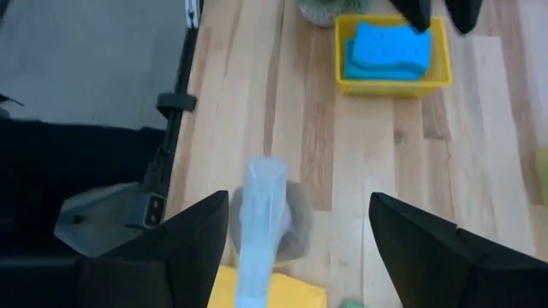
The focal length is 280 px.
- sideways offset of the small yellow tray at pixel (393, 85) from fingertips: 150 mm right
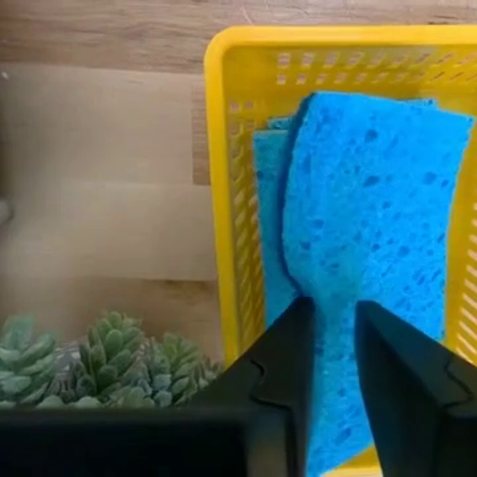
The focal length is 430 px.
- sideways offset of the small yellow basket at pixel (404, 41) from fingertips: 17 mm right
